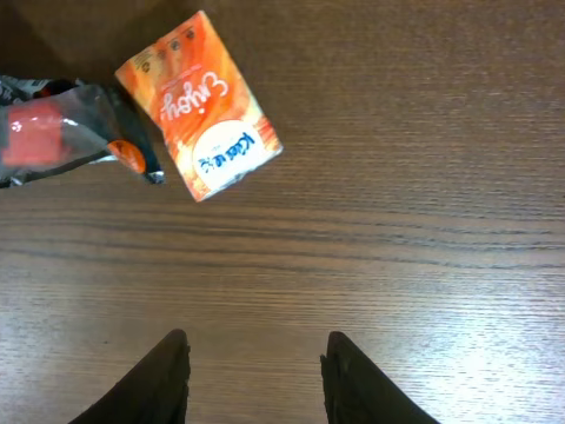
Q1. How far away from the viewer does the spot at pixel (165,51) sit? Use a full sentence.
A1. The scene depth at the spot at pixel (165,51) is 17.1cm.

Q2. How far does the spot at pixel (397,87) lie from the point of view of this shot? Use a full sentence.
A2. The spot at pixel (397,87) sits 20.3cm from the camera.

Q3. how about the spot at pixel (137,95), is it farther than 25cm from the camera
A3. no

Q4. Looking at this photo, is the spot at pixel (82,297) farther from the camera than the spot at pixel (151,64)?
A4. yes

Q5. How far from the camera would you say the spot at pixel (473,72) is? Use a full sentence.
A5. The spot at pixel (473,72) is at a depth of 20.1cm.

